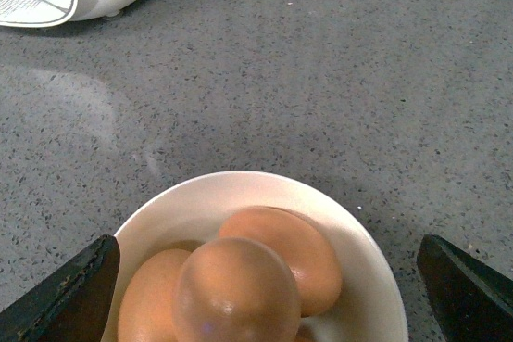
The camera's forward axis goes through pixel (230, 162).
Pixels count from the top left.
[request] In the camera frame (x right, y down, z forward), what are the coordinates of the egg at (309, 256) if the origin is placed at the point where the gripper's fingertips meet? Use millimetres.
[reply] [23, 15, 47]
